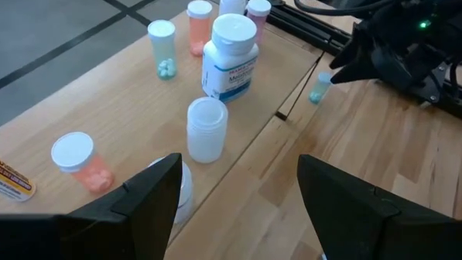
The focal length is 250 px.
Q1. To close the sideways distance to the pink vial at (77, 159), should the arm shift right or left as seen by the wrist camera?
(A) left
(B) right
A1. A

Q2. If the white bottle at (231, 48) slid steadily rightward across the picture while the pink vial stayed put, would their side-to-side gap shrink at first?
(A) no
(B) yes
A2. A

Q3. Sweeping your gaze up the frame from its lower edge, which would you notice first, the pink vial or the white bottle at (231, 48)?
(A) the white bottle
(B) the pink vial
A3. B

